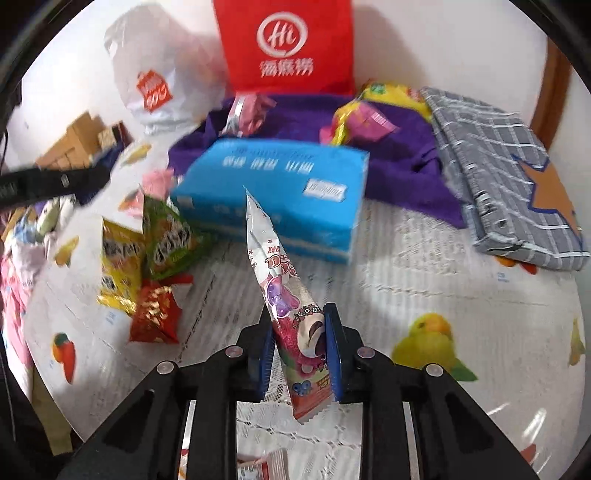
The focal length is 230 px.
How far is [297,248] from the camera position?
178 mm

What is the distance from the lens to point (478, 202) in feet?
0.552

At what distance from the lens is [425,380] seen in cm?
5.7

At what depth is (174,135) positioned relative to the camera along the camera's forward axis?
368mm

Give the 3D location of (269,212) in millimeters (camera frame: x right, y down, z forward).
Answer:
(-20, -26, 150)

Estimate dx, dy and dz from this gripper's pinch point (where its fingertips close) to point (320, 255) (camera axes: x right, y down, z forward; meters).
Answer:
(0.015, -0.033, 0.049)

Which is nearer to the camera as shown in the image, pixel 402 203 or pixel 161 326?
pixel 161 326

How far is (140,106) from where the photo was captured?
334 millimetres

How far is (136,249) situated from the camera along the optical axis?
173mm

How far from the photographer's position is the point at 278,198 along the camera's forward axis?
149 millimetres

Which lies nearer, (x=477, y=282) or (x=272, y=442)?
(x=272, y=442)

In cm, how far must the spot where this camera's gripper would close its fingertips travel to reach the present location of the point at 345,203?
7.4

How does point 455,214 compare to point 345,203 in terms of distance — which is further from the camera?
point 455,214

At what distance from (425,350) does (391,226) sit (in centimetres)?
11.6

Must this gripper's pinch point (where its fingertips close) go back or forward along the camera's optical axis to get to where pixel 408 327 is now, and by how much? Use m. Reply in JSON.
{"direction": "forward", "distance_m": 0.019}

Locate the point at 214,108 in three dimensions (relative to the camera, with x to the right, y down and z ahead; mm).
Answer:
(-174, -291, 373)

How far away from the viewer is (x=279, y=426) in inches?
4.52

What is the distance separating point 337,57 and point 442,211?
282 mm

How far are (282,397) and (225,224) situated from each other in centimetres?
13.8

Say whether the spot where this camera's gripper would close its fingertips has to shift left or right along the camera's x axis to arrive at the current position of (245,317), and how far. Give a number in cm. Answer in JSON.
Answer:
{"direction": "left", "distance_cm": 4.2}

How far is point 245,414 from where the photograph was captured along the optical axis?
0.394 ft

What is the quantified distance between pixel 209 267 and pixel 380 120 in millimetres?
220

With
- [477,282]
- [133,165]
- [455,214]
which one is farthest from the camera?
[133,165]

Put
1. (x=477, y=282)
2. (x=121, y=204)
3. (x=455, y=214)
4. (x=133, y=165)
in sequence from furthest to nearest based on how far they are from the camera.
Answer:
(x=133, y=165)
(x=121, y=204)
(x=455, y=214)
(x=477, y=282)

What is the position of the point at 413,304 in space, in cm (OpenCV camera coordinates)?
(8.8, 4.1, 15.7)

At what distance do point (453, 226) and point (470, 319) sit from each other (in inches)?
3.85

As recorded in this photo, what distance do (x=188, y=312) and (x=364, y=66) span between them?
1.671 ft
